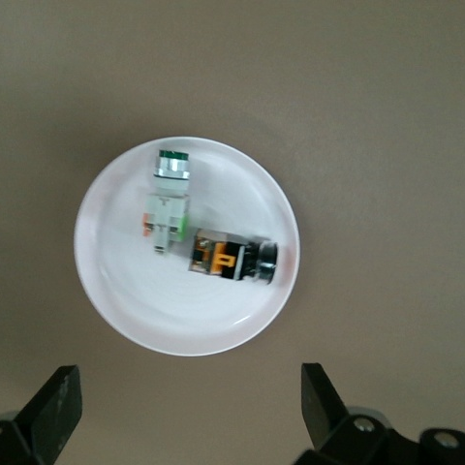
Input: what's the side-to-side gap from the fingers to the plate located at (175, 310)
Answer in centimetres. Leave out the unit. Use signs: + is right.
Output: -2.3
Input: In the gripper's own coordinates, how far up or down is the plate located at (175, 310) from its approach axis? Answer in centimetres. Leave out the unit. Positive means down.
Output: 2.8
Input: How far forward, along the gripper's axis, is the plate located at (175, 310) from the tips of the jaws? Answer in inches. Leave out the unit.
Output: 6.7
